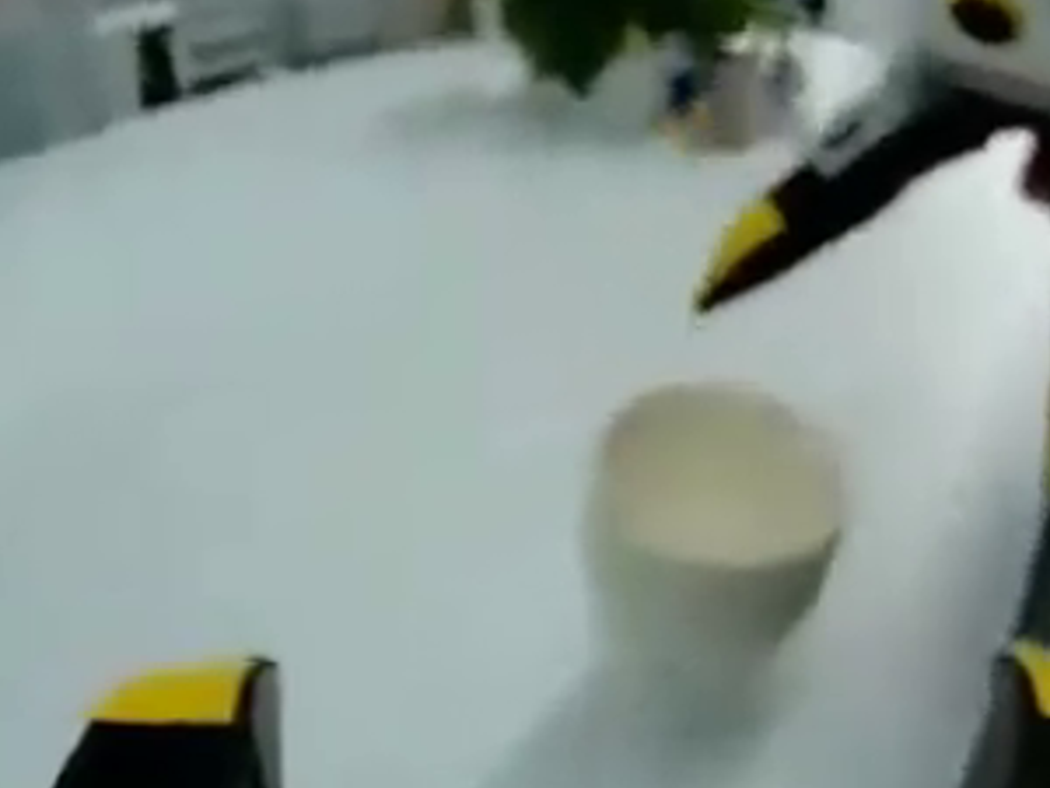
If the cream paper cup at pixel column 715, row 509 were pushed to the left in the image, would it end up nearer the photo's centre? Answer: Yes.
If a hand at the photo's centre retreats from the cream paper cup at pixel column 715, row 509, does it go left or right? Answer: Left.
